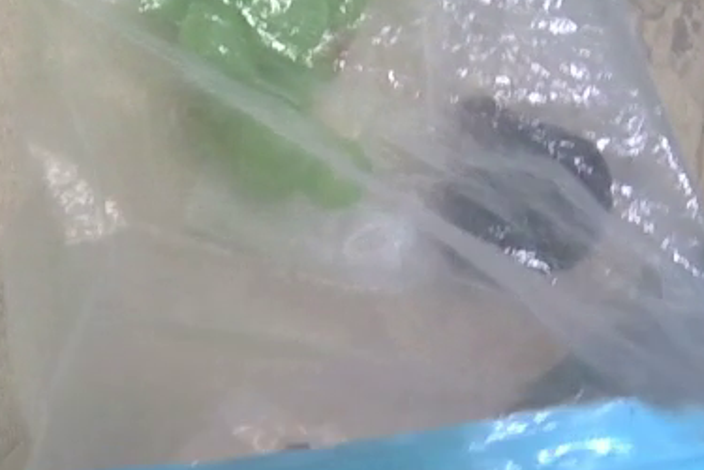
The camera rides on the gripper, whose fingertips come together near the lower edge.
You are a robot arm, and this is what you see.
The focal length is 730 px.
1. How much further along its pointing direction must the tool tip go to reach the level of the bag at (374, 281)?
8.0 cm forward.
